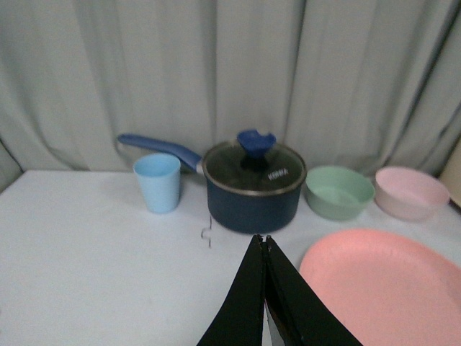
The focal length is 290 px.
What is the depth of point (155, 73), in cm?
46.1
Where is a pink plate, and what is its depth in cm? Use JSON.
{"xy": [391, 290], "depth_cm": 36.9}
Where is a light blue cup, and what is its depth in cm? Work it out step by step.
Position in the image: (155, 169)
Opposite edges: (157, 153), (157, 213)
Apparent span = 213 - 153 = 60 px
Real span ≈ 10.4 cm
Distance from the camera = focal length * real span / apparent span = 290 * 10.4 / 60 = 50.3 cm
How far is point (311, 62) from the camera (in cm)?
44.0
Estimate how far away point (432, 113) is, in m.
0.500
